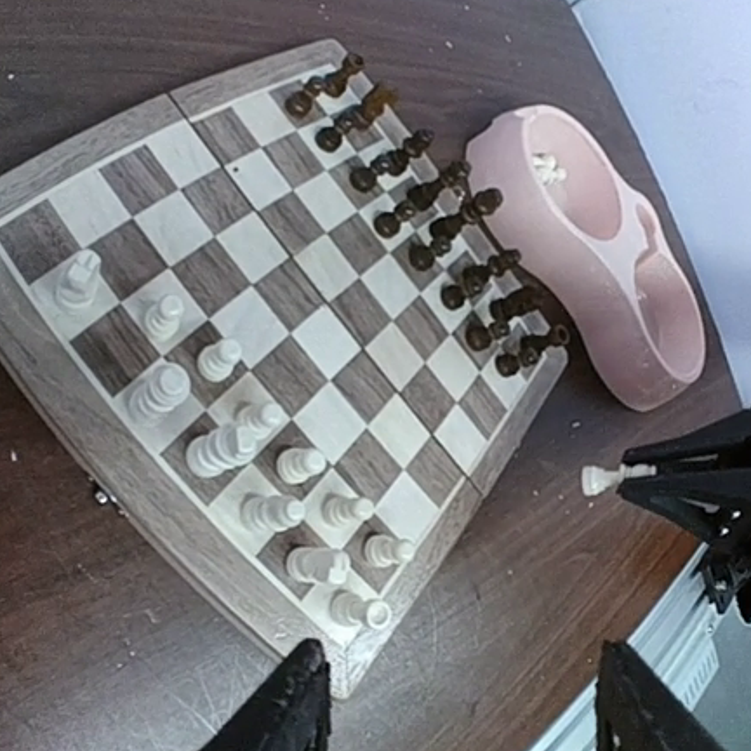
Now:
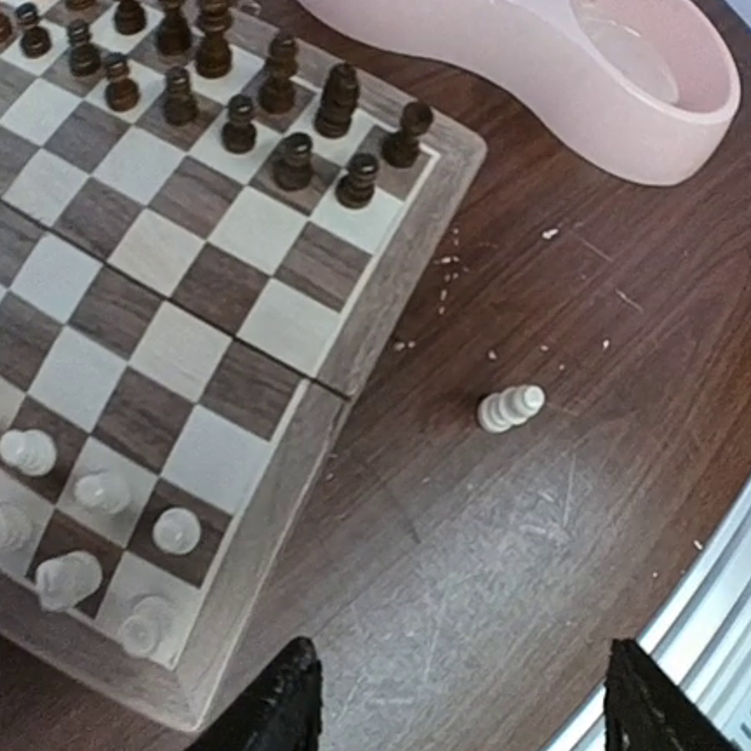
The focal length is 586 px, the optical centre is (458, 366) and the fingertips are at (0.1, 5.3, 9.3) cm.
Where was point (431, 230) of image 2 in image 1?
[535, 405]
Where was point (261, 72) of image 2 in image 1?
[464, 254]
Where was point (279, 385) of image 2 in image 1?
[450, 474]
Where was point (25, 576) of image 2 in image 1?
[257, 554]
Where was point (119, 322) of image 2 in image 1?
[366, 395]
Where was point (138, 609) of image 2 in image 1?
[338, 598]
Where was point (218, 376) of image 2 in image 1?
[419, 456]
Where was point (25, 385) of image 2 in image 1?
[291, 412]
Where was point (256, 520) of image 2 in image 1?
[422, 557]
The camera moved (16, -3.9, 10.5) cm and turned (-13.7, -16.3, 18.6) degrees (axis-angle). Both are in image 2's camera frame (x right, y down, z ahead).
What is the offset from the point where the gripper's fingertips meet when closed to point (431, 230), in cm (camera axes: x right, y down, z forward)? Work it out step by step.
In image 1: (535, 405)
Lens distortion: small
With the camera's turn undone = (535, 405) rotated by (13.7, 16.3, -18.6) degrees = (703, 204)
Disparity in x = 703 - 431 = 272 px
Pixels from centre = 703 - 458 = 245 px
Depth = (focal length · move right - pixels from centre · move ahead) / disparity = (586 · 16 - 245 · 10.5) / 272 = (9376 - 2572.5) / 272 = 6803.5 / 272 = 25.0 cm
Right of the camera = (x - centre x) · depth / focal length = (431 - 458) · 25.0 / 586 = -1.2 cm
Down from the camera = (y - centre y) · depth / focal length = (230 - 366) · 25.0 / 586 = -5.8 cm
Offset = (right, down, depth) - fingertips = (-1.2, -5.8, 25.0) - (0.1, 5.3, 9.3) = (-1.3, -11.1, 15.7) cm
Between the fingers? no
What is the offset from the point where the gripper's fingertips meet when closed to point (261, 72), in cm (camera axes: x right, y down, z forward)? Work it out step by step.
In image 1: (464, 254)
Lens distortion: too large to triangulate
Estimated depth ≈ 23.7 cm
Right of the camera ≈ -9.1 cm
Down from the camera ≈ -13.6 cm
Offset = (right, down, depth) - fingertips = (-9.1, -13.6, 23.7) - (0.1, 5.3, 9.3) = (-9.2, -18.9, 14.4) cm
Between the fingers? no
